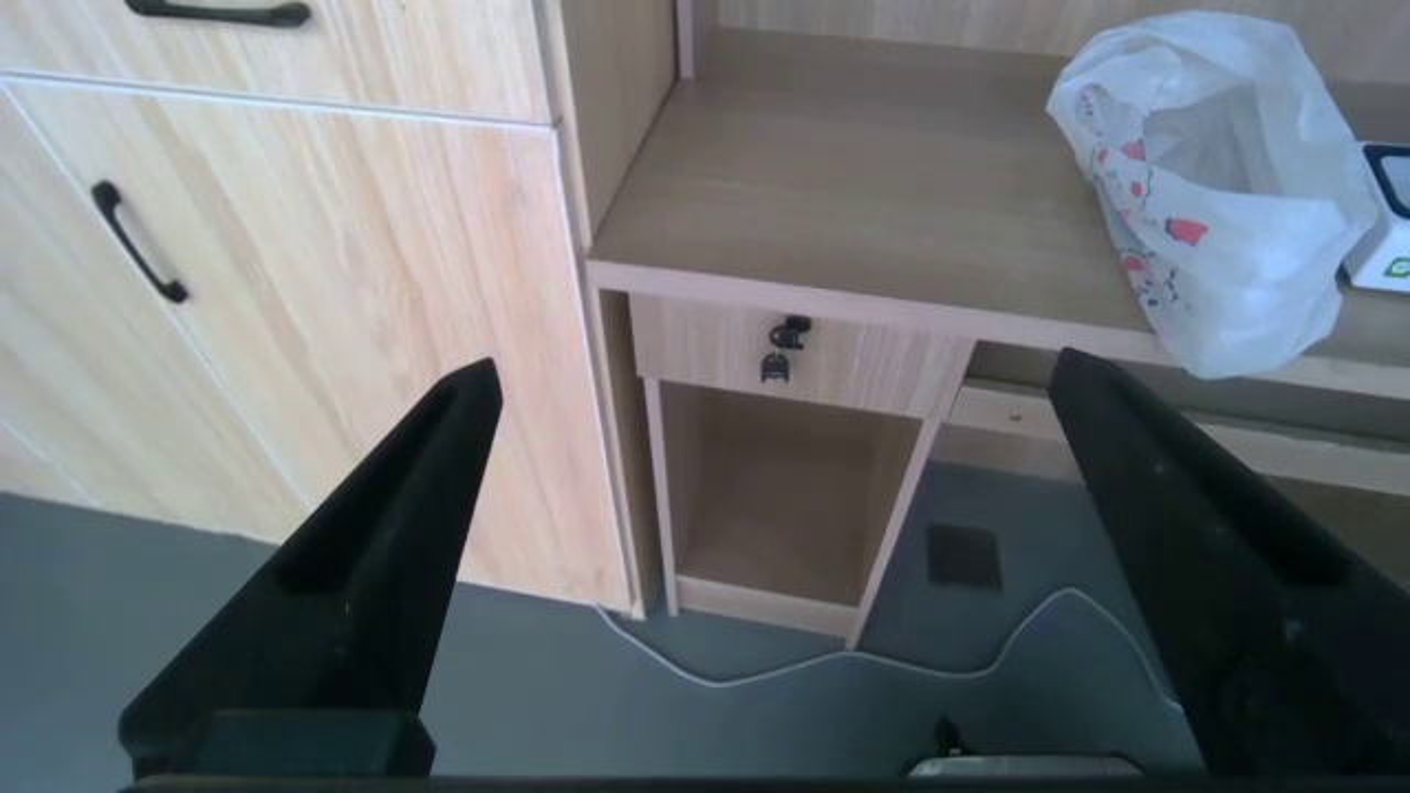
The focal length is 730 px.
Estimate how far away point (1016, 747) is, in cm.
93.0
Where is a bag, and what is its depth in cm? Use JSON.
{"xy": [1192, 109], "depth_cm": 63.0}
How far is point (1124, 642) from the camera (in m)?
1.00
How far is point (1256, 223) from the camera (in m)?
0.42
